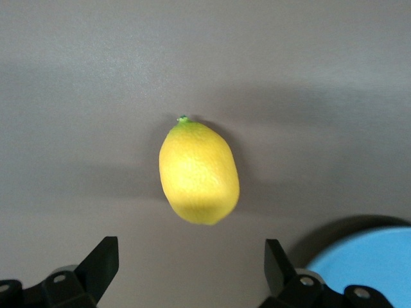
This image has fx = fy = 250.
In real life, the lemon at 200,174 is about 9.4 cm long.
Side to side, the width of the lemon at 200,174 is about 6.0 cm.
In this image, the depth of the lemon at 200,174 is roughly 18.2 cm.
